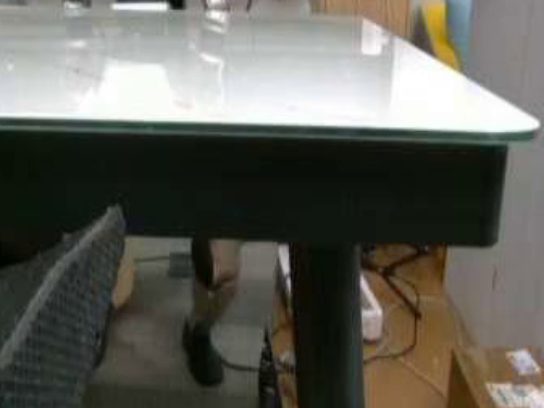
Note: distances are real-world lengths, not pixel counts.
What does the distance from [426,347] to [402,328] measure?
0.350 feet

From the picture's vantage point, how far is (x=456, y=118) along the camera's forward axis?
0.813ft

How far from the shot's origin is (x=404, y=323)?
5.532ft

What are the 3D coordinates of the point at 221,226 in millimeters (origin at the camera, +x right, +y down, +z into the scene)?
(-24, 8, 257)

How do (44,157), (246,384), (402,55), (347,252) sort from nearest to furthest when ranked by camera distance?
(44,157) → (347,252) → (402,55) → (246,384)

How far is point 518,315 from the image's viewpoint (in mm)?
1296

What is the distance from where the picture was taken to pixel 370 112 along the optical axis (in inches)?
10.11

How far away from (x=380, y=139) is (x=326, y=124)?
0.03 metres

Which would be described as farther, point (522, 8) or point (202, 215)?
point (522, 8)

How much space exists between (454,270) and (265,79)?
1.58 metres

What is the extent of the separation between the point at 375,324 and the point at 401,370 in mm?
144

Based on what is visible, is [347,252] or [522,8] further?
[522,8]

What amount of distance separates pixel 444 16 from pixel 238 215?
7.398 ft

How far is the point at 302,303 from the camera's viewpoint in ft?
1.09

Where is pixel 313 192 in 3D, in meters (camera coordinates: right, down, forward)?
(0.021, -0.004, 0.247)

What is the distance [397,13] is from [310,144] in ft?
6.91

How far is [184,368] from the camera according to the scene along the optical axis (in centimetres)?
129.4

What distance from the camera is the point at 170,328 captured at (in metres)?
1.44

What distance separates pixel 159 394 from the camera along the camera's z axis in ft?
3.97

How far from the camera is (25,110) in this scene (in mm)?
250

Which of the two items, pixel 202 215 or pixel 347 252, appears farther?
pixel 347 252

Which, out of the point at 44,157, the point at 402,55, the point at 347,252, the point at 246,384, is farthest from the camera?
the point at 246,384

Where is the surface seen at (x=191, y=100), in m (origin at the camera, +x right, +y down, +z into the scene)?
(-0.040, -0.040, 0.269)
